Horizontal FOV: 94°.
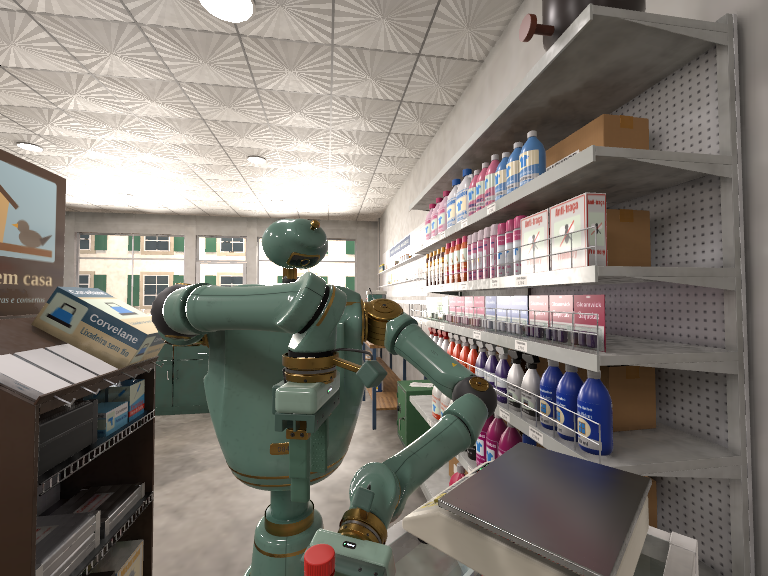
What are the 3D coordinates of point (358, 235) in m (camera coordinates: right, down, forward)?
(-0.559, -1.151, 7.830)

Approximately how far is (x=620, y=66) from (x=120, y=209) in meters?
8.071

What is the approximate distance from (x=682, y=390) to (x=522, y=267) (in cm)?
60.3

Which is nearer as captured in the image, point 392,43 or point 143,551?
point 143,551

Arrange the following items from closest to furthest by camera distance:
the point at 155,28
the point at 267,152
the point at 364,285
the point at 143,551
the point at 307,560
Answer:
the point at 307,560 < the point at 143,551 < the point at 155,28 < the point at 267,152 < the point at 364,285

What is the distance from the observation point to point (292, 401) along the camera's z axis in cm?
39.3

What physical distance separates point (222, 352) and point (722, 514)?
141.1 cm

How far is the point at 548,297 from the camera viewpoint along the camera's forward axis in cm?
116.2

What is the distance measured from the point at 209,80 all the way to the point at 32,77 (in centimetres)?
133.5

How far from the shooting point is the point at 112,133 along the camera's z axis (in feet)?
11.999

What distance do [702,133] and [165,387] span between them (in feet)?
16.589

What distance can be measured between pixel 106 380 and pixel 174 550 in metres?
1.345

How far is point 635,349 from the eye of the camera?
0.977 metres

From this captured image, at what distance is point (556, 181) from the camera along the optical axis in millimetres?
1084

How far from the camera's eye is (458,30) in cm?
225.9

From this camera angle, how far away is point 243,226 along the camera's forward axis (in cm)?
745.2

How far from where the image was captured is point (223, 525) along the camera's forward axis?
219.3 cm

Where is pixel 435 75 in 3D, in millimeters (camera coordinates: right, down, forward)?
(392, -1618, 2719)

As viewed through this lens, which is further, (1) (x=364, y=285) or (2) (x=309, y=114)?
(1) (x=364, y=285)

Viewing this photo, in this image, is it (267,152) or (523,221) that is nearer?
(523,221)

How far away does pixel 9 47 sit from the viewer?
7.869 feet

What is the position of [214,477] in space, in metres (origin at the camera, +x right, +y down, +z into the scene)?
(-1.321, 1.477, 2.782)

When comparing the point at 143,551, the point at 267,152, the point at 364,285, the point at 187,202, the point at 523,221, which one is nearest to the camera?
the point at 523,221
